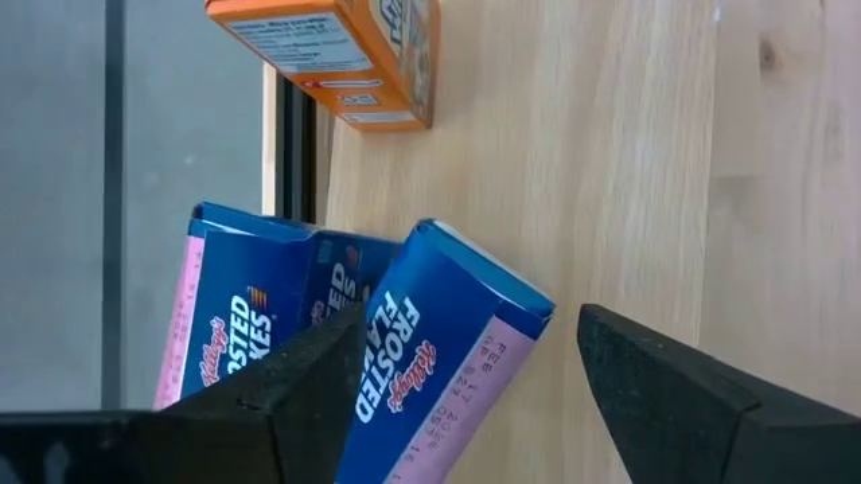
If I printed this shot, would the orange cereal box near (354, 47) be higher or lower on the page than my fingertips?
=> higher
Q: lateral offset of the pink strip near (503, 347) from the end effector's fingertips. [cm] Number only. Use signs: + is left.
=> -0.6
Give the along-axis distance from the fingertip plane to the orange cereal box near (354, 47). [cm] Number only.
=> 6.2
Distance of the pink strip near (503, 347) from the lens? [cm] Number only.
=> 9.8
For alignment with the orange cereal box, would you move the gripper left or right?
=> left
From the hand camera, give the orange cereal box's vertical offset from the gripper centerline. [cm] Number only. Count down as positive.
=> -6.8
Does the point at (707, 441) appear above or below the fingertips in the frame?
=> below
